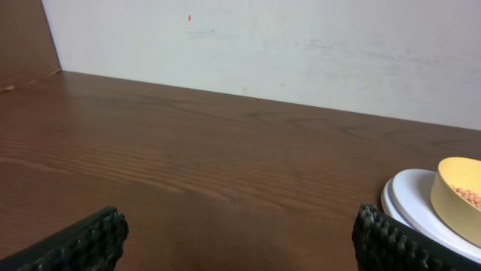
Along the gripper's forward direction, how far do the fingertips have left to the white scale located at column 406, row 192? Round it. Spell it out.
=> eighteen centimetres
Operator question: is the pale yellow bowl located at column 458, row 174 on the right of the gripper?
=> yes
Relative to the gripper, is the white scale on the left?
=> no
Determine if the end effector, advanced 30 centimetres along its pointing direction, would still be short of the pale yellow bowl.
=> no
